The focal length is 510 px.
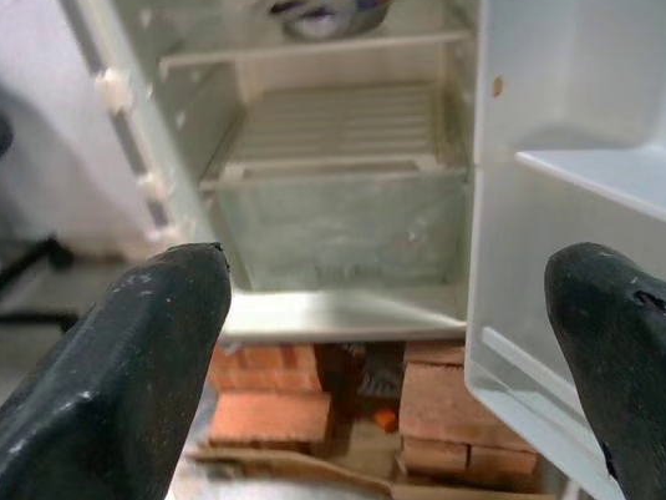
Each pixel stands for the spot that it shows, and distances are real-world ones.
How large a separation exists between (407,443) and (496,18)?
24.61 inches

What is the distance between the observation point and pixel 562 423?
1.789ft

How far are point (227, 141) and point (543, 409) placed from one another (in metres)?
0.601

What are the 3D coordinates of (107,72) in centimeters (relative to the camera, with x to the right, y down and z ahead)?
(-25.1, -19.7, 56.8)

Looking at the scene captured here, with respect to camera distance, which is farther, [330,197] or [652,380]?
[330,197]

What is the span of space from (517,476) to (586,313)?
0.806 metres

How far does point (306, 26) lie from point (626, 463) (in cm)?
61.8

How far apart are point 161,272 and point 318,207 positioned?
0.708 meters

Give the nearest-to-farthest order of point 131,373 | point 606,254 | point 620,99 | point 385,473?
point 131,373
point 606,254
point 620,99
point 385,473

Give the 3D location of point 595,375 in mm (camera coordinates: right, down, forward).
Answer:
(44, 21, 82)

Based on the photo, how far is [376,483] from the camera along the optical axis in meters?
0.825

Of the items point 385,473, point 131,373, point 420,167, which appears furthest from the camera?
point 385,473

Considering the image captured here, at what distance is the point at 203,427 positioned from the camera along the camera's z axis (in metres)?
0.988

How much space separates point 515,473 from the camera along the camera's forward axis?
2.513 ft

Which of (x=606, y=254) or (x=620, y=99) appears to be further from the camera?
(x=620, y=99)

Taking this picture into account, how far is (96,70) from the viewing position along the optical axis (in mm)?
566

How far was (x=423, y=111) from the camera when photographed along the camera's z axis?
2.628ft

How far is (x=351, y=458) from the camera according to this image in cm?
88.6

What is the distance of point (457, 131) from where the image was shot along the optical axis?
0.728m

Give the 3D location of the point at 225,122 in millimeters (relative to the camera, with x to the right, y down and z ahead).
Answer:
(-179, -213, 849)

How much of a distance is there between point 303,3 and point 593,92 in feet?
1.319

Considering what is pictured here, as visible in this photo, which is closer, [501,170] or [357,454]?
[501,170]

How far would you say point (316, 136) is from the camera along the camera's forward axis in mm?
785
